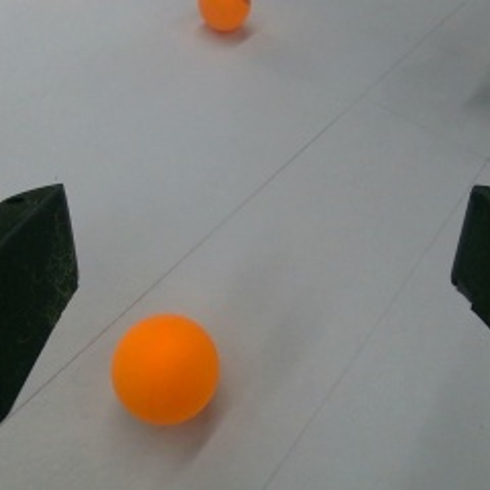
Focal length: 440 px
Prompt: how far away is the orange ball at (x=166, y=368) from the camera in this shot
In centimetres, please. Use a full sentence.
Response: The orange ball at (x=166, y=368) appears at a camera distance of 15 centimetres.

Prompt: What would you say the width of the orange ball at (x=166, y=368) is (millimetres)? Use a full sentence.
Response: Width-wise, the orange ball at (x=166, y=368) comes in at 39 millimetres.

